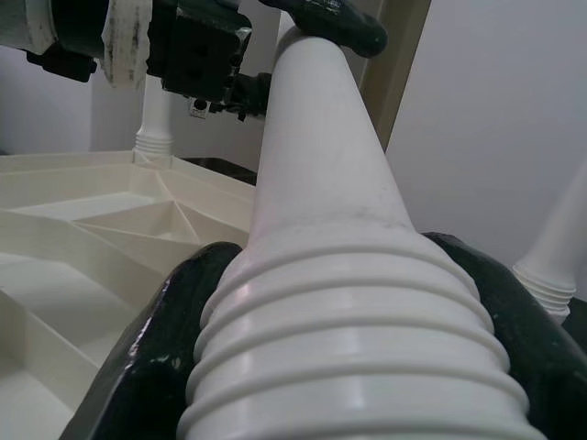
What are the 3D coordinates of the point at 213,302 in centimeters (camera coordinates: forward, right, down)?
(6.1, -1.3, 1.4)

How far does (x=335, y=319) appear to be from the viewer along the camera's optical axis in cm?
5.4

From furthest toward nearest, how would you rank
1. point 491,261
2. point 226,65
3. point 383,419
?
point 226,65 → point 491,261 → point 383,419

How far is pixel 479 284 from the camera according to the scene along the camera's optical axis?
0.220ft

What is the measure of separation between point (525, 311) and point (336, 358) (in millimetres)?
36

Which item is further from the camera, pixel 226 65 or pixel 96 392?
pixel 226 65

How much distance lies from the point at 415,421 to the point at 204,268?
44 millimetres

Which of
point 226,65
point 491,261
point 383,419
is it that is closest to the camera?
point 383,419

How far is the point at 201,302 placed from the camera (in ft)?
0.215

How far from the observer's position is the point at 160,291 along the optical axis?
0.068m

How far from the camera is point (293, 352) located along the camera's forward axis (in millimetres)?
53

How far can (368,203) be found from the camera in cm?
6.4

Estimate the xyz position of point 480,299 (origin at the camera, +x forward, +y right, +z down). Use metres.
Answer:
(0.065, 0.033, 0.015)

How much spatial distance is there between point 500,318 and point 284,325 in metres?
0.037

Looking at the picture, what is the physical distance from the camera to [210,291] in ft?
0.222

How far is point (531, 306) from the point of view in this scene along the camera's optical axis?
0.208 feet

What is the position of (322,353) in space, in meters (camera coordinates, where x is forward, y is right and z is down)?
(0.052, 0.004, 0.019)

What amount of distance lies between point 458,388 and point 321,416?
0.067 feet

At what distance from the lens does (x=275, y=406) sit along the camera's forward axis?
4.9cm

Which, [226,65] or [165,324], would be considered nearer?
[165,324]

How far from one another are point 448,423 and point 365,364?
0.012 meters

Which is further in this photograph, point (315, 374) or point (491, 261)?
point (491, 261)
